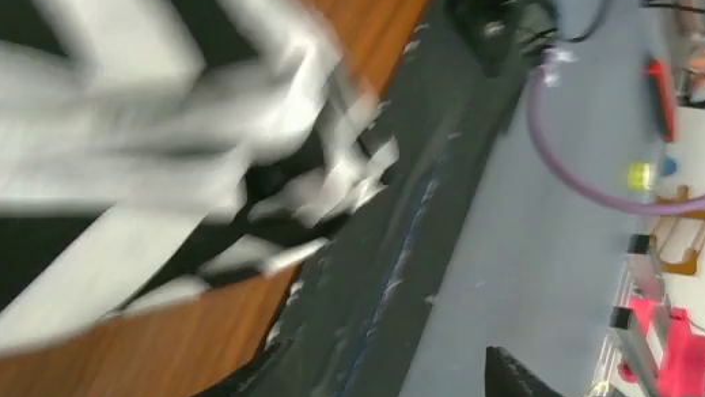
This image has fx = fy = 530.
With respect to the fingers, the thin-striped garment at (261, 152) is located on the left.
In the pointing direction, the distance still to close between the jaws and the thin-striped garment at (261, 152) is 32 mm.
